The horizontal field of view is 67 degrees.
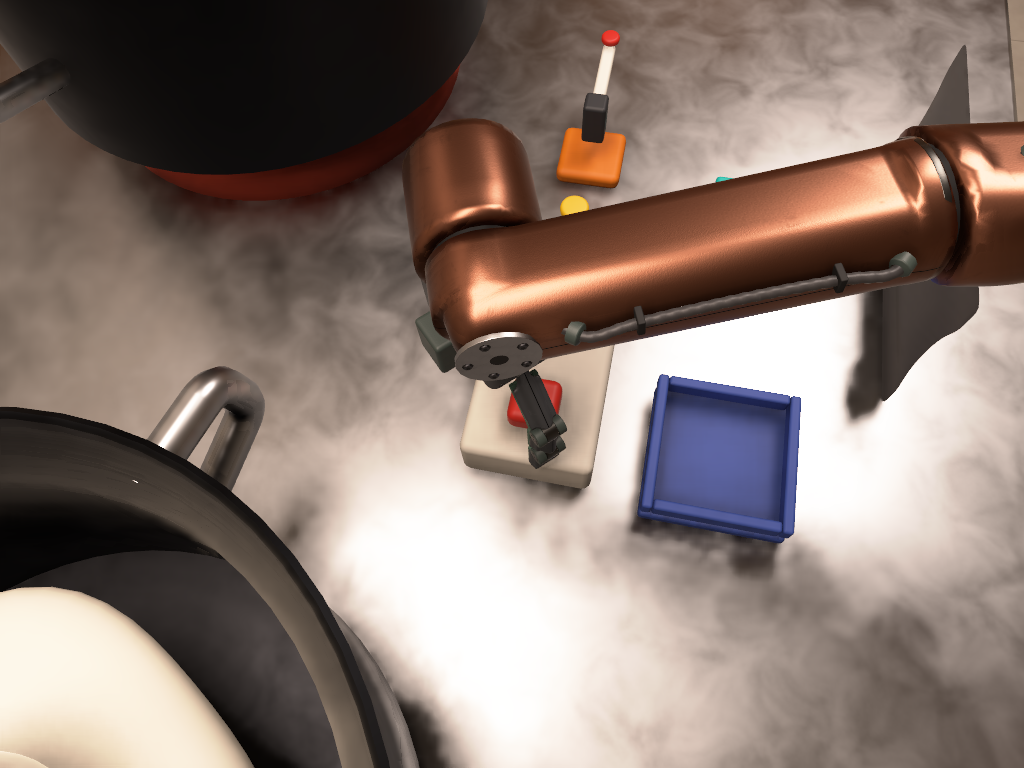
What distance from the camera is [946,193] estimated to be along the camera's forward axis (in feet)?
1.21

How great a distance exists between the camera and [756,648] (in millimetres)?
647

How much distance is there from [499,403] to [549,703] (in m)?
0.26

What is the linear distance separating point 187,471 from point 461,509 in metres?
0.30

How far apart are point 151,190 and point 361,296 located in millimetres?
291

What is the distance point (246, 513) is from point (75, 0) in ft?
1.43

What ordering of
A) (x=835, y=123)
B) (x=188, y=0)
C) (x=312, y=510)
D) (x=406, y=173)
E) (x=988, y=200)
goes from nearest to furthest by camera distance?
(x=988, y=200), (x=406, y=173), (x=188, y=0), (x=312, y=510), (x=835, y=123)

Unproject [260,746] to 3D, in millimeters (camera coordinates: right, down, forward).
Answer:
(-204, 294, 622)

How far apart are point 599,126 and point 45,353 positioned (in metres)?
0.62

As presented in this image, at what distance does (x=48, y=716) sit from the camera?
47.5 cm

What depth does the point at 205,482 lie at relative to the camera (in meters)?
0.44

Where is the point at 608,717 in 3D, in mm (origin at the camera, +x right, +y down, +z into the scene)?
(79, 273, 629)

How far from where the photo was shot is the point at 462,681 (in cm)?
64.4

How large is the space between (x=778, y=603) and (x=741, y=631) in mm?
41

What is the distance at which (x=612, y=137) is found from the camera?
85.6 centimetres

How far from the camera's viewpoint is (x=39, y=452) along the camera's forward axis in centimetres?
48.8

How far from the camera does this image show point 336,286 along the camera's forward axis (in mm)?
811

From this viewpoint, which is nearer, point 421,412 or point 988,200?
point 988,200

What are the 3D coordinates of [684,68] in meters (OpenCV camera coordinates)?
(0.207, -0.379, 0.922)

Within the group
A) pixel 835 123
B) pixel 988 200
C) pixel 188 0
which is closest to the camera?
pixel 988 200

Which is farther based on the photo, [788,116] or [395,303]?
[788,116]

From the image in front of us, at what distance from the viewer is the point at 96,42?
62.1 cm
